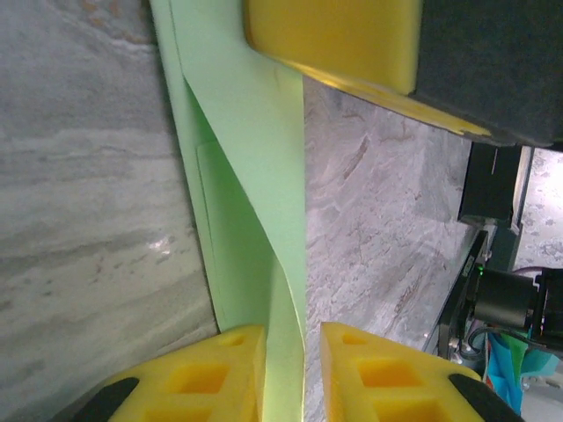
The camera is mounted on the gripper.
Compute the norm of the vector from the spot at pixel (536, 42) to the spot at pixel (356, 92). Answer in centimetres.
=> 4.0 centimetres
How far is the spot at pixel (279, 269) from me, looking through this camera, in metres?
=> It's roughly 0.092 metres from the lens.
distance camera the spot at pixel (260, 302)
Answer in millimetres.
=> That's 90 millimetres.
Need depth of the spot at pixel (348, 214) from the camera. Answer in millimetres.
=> The depth is 139 millimetres.
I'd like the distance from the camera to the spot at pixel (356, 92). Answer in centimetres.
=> The depth is 9.2 centimetres.
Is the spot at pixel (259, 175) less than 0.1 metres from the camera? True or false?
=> True
